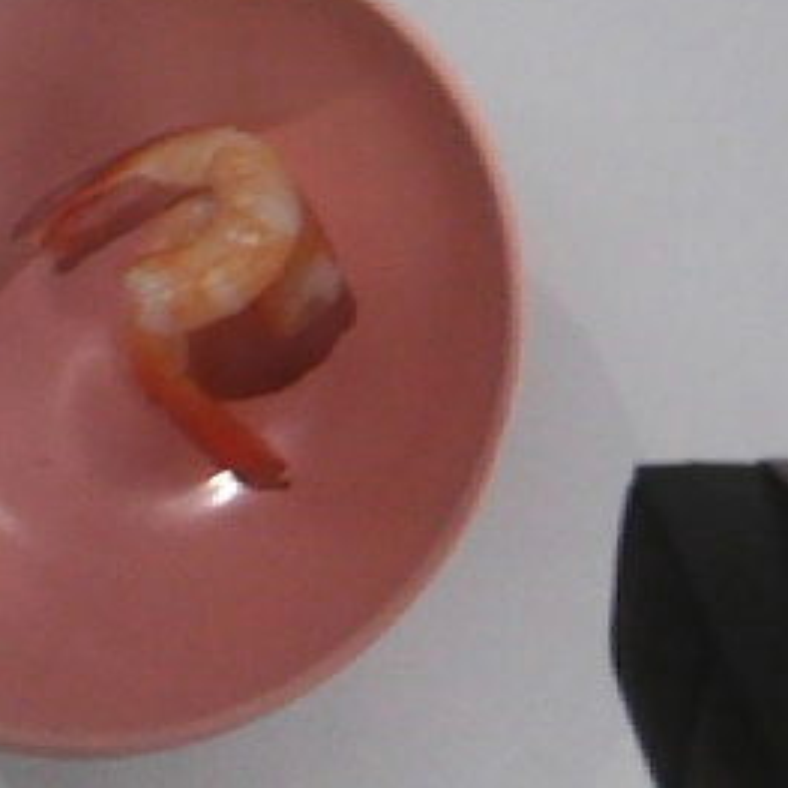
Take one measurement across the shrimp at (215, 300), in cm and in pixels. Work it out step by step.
True size ~ 4.3 cm
Edge pixels: (133, 367), (315, 220)
Size in pixels = sqrt((315 - 133)**2 + (367 - 220)**2) = 234 px
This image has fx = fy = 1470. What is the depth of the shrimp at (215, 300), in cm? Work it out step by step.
Depth = focal length * true size / size in pixels = 1470 * 4.3 / 234 = 27.0 cm
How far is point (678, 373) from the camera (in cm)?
28.2
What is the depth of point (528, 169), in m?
0.296
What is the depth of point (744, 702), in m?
0.085
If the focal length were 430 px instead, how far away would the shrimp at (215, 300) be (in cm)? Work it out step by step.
Depth = focal length * true size / size in pixels = 430 * 4.3 / 234 = 7.9 cm
